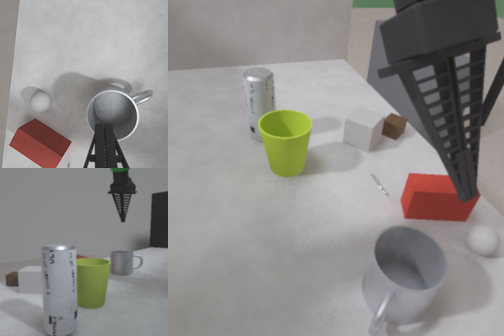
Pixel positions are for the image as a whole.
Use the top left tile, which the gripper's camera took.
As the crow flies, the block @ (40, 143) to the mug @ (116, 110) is 16 cm.
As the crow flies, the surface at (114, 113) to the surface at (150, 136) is 8 cm.
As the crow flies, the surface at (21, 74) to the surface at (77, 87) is 13 cm.
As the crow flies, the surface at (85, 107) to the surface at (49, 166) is 13 cm.
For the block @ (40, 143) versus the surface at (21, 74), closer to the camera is the block @ (40, 143).
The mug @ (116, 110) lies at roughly 30 cm from the camera.
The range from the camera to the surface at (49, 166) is 27 cm.
